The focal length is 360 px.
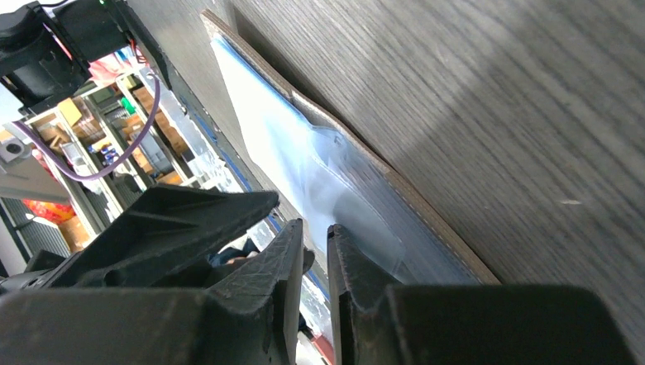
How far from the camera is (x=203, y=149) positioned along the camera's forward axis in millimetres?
584

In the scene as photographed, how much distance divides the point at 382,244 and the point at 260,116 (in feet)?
0.24

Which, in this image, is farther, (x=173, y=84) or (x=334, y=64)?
(x=173, y=84)

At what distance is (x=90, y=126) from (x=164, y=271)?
453.8 centimetres

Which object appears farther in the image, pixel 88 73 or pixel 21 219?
pixel 21 219

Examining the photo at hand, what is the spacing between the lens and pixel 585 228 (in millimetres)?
63

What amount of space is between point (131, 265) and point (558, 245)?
16.1 cm

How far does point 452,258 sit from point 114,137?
4.36m

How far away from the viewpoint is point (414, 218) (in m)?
0.11

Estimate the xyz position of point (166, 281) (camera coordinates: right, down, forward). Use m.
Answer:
(-0.086, 0.055, 0.196)

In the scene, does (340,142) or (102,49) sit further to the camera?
(102,49)

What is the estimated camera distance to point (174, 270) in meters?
0.17

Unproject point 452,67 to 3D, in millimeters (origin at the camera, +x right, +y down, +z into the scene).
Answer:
(25, -22, 67)

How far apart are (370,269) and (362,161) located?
3.6 cm

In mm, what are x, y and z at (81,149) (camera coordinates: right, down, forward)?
(-2562, -347, 3767)

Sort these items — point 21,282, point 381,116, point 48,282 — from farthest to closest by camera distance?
point 21,282 > point 48,282 > point 381,116

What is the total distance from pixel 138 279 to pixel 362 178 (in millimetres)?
115

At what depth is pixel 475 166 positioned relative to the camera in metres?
0.08

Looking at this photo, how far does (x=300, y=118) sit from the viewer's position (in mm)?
125

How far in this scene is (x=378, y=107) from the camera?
96mm

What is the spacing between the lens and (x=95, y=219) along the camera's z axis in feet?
12.26

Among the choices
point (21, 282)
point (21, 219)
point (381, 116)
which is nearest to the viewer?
point (381, 116)

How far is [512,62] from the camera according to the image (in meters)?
0.06
